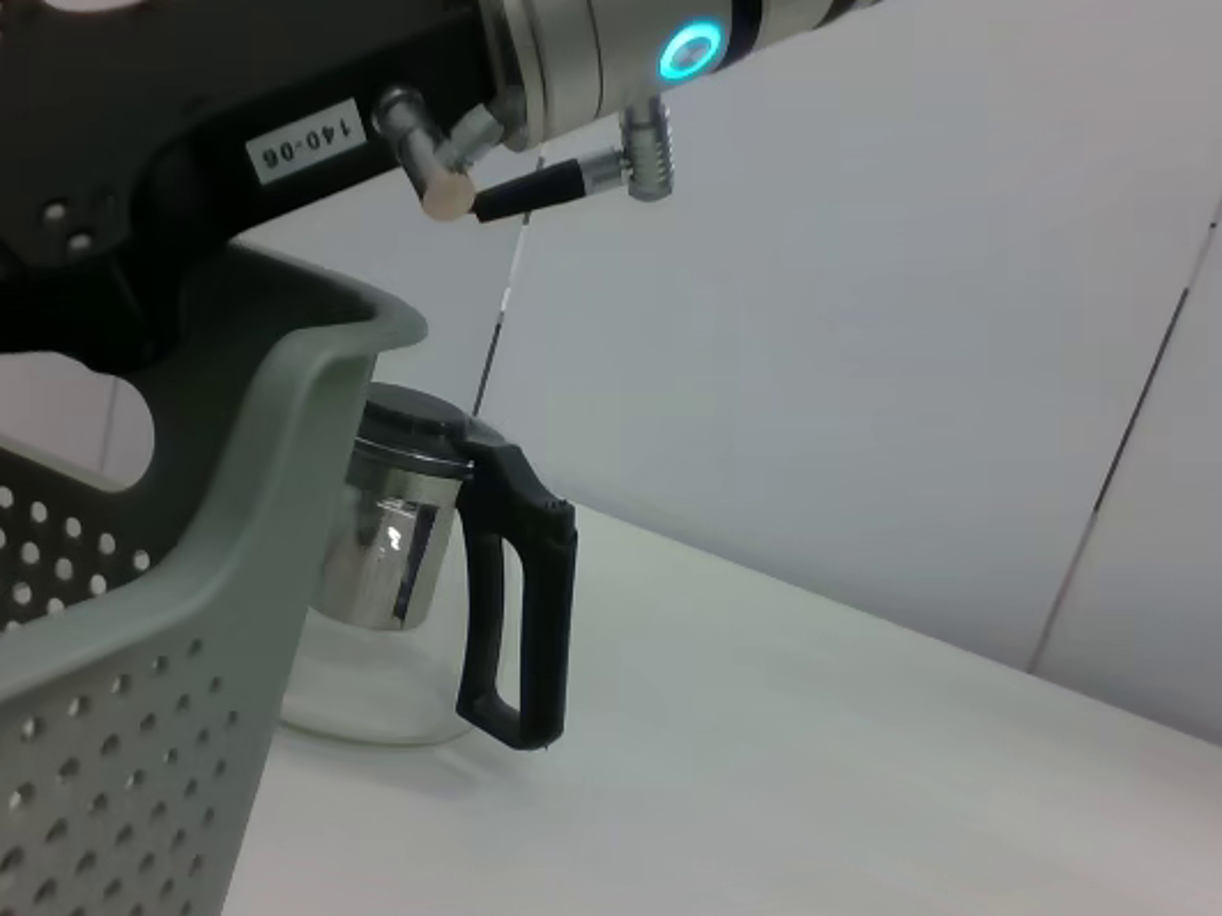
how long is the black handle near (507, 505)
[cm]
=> 10.8
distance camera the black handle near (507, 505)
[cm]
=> 48.4
